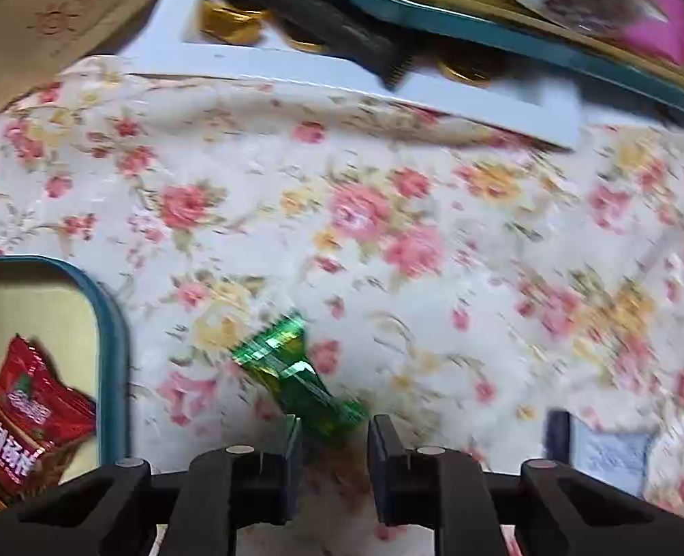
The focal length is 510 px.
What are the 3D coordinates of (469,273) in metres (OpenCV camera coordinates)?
(0.057, -0.002, 0.224)

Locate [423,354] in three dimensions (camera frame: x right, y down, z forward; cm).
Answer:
(3.5, 3.3, 21.7)

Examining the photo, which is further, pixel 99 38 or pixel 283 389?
pixel 99 38

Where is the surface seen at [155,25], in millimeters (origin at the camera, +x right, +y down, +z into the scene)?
(-95, -132, 227)

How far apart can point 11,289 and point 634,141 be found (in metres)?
0.321

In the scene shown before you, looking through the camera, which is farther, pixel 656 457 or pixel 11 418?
pixel 656 457

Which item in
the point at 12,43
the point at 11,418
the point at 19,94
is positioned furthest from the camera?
the point at 19,94

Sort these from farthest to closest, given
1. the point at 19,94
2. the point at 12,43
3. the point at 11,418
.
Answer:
the point at 19,94
the point at 12,43
the point at 11,418

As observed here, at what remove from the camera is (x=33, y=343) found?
20.1cm

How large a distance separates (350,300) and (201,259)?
0.222 feet

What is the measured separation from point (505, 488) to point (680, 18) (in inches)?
10.94

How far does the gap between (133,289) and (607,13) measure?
243 millimetres

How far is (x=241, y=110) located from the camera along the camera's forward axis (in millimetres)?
216

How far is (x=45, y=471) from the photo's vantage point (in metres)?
0.173

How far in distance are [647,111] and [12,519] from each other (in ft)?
1.081

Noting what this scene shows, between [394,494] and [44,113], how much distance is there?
0.736ft

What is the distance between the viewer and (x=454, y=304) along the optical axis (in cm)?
22.3

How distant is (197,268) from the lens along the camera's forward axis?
217 millimetres

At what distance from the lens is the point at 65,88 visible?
224 millimetres

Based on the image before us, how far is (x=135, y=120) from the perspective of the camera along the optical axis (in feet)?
0.685

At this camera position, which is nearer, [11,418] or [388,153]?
[11,418]

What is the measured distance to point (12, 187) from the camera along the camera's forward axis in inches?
8.47

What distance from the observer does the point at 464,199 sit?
233 mm
